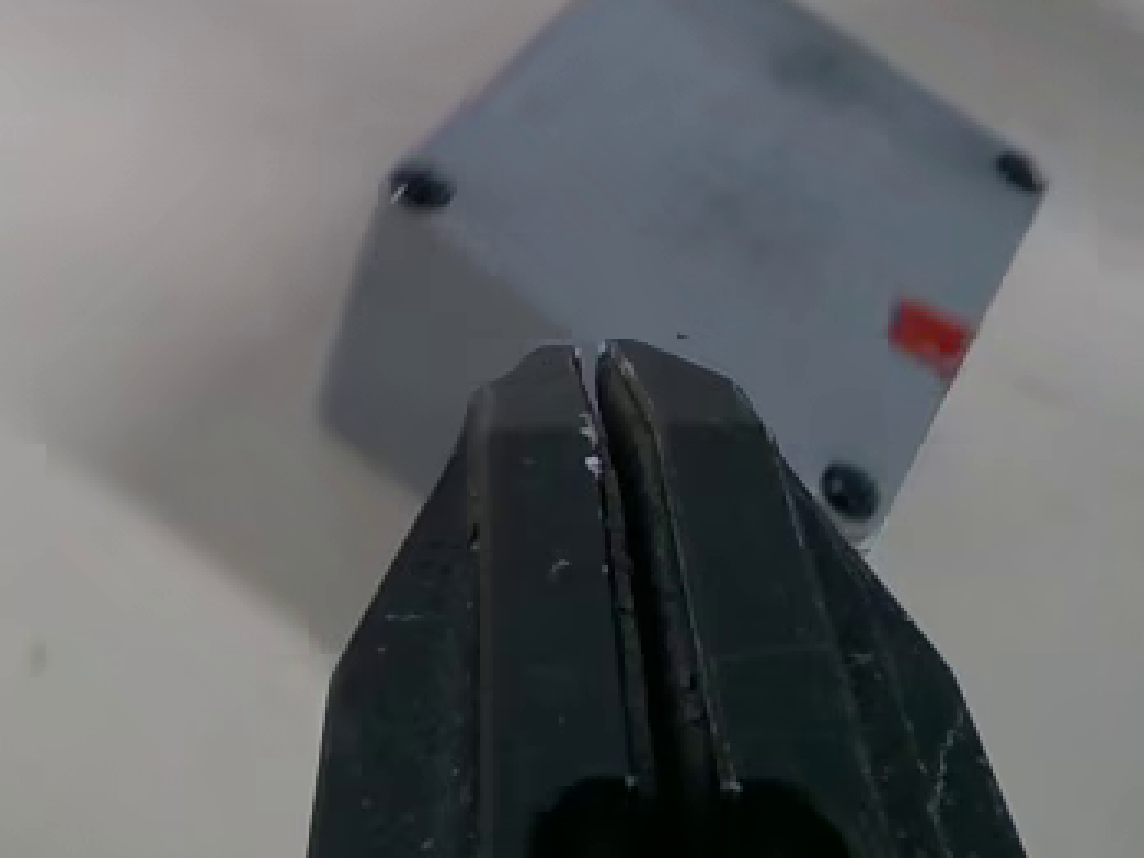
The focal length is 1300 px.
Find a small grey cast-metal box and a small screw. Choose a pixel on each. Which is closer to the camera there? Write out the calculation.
Small grey cast-metal box: at (698, 172), depth ≈ 18.2 cm
Small screw: at (849, 484), depth ≈ 15.4 cm
Depths: 15.4 < 18.2
Answer: small screw
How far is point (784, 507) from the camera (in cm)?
7.1
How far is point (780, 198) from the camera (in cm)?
18.3
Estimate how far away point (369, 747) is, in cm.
6.1
